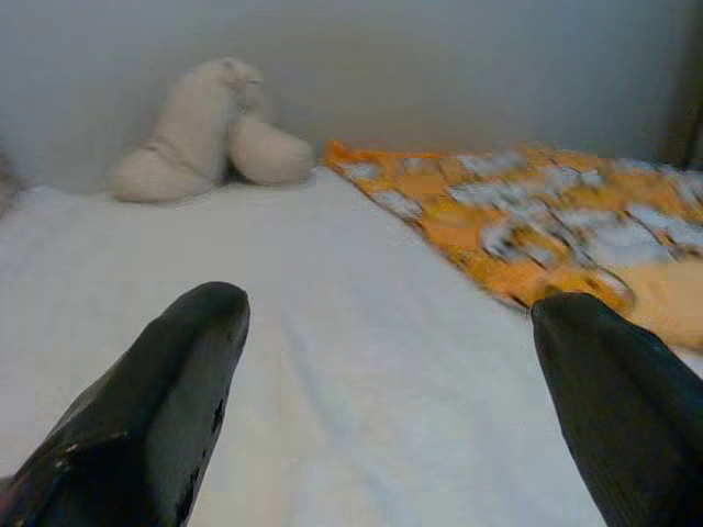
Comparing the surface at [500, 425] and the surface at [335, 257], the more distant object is the surface at [335, 257].
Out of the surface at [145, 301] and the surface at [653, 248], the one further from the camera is the surface at [653, 248].
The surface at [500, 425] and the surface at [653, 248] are 49.1 cm apart.
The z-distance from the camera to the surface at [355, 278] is 64.1 cm.
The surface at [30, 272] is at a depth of 67.3 cm.
